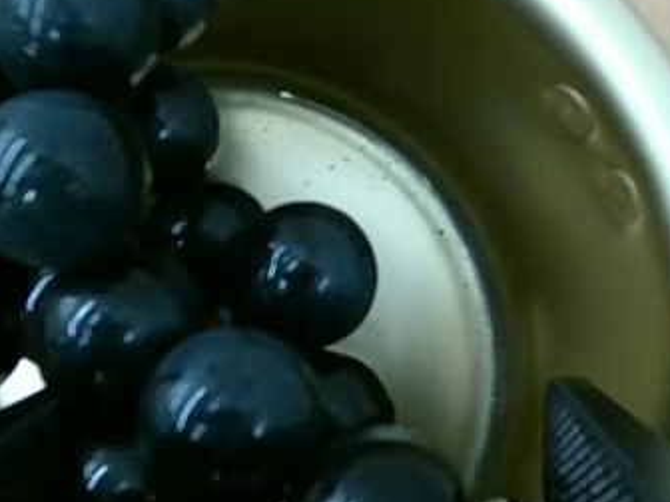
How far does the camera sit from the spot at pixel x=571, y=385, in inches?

Measured from the camera, the spot at pixel x=571, y=385 is 4.4 in away.

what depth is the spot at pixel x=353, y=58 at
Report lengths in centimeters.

In this image, the depth of the spot at pixel x=353, y=58 is roughly 15.2 cm.

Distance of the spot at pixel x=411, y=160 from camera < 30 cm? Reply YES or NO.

YES

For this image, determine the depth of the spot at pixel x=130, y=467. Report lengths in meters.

In camera coordinates, the spot at pixel x=130, y=467 has a depth of 0.099 m.

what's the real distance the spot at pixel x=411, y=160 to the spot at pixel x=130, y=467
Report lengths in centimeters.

The direct distance between the spot at pixel x=411, y=160 and the spot at pixel x=130, y=467 works out to 9.3 cm.

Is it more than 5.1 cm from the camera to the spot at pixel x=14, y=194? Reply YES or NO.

YES

